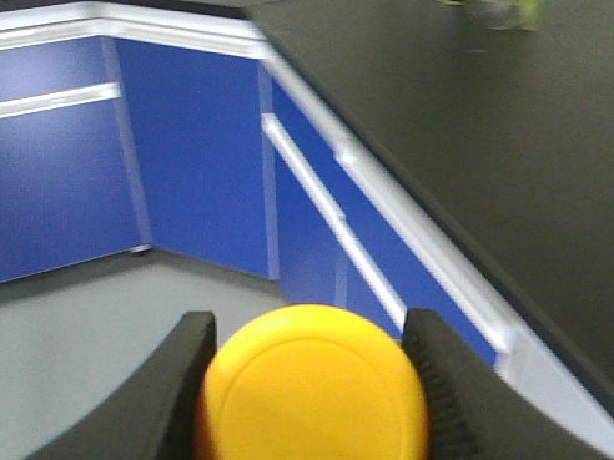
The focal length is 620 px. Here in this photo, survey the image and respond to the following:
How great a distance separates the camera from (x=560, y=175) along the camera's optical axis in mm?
629

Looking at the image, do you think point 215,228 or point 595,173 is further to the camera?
point 215,228

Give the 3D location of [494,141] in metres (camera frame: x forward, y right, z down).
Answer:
(0.688, 0.210, -0.100)

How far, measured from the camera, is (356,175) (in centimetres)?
81.3

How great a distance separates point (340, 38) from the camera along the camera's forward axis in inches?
37.45

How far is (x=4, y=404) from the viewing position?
1361 millimetres

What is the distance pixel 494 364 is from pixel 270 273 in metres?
0.93

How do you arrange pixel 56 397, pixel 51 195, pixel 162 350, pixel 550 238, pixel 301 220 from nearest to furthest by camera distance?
pixel 162 350 < pixel 550 238 < pixel 301 220 < pixel 56 397 < pixel 51 195

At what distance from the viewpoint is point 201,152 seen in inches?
54.22

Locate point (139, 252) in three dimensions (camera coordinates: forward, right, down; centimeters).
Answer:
(175.2, -47.5, 6.3)

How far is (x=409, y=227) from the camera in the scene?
71.2cm

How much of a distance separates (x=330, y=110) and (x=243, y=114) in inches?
19.05

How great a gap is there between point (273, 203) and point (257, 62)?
330 mm

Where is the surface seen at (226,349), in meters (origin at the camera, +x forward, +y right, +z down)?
(0.102, -0.013, 0.020)

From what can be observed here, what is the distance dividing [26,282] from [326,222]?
1012 millimetres

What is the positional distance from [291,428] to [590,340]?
429 millimetres

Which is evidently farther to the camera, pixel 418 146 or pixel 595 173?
pixel 418 146

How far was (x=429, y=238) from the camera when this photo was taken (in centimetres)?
66.8

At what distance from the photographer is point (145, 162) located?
1.48 meters

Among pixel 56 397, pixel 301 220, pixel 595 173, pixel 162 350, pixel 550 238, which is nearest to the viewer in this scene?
pixel 162 350

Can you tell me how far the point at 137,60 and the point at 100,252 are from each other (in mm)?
552

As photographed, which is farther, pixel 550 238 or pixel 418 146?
pixel 418 146

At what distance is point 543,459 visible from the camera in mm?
71
